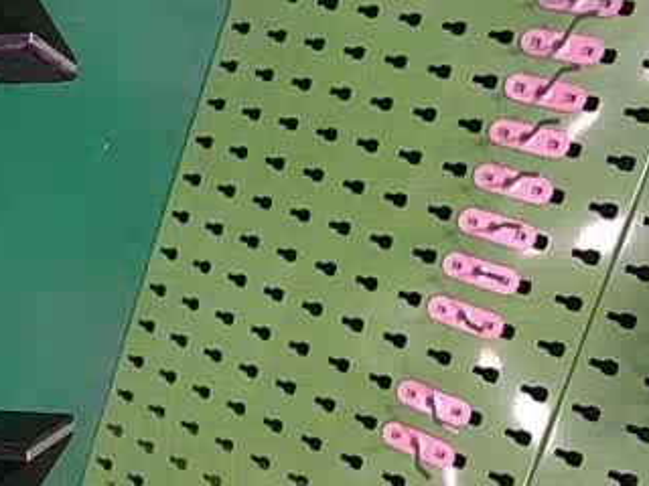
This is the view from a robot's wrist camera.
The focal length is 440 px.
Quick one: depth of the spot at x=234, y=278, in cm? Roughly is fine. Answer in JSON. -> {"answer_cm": 62}
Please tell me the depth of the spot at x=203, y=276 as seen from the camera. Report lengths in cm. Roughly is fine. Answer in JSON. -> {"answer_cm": 62}
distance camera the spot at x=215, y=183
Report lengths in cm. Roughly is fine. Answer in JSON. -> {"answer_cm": 62}
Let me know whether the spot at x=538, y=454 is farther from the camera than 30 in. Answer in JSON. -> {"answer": false}
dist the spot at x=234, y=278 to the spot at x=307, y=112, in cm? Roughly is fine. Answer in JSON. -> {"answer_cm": 25}
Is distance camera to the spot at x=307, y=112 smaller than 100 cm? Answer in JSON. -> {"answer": true}
